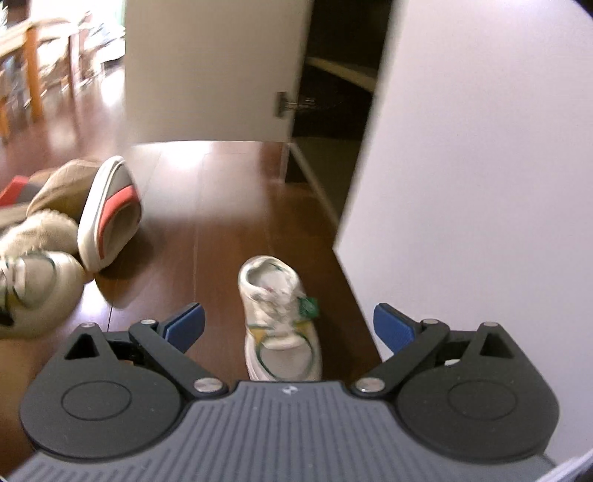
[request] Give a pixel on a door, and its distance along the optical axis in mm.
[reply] (x=215, y=71), 514 millimeters
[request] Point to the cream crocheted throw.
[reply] no cream crocheted throw visible
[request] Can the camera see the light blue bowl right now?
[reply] no
